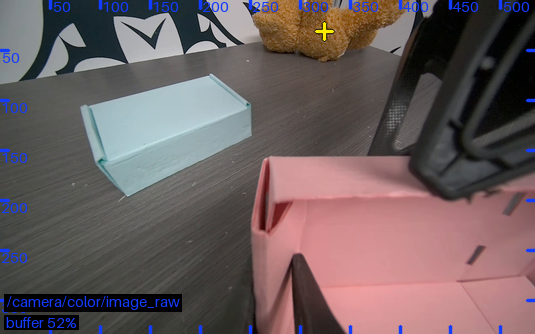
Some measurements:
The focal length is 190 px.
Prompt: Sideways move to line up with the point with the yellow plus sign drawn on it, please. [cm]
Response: Close to 11.2 centimeters to the right.

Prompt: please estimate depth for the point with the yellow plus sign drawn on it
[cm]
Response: It's about 40.1 centimeters away.

